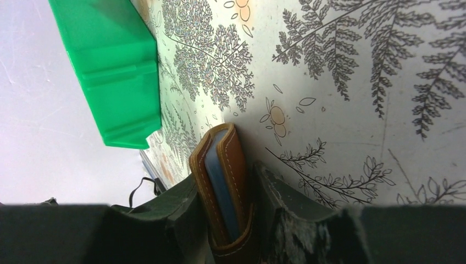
Work out how far the gripper fingertips are from the wallet seen at (235, 250). I need it in centimetres. Number only.
Answer: 5.3
